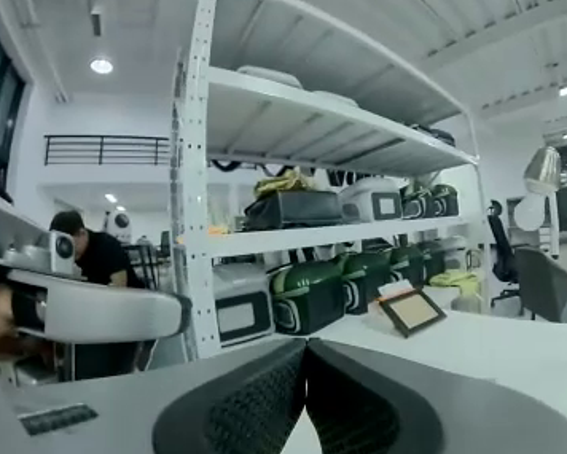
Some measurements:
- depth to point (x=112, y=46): 2.91 m.
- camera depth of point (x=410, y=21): 1.63 m.
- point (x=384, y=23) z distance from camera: 1.70 m.
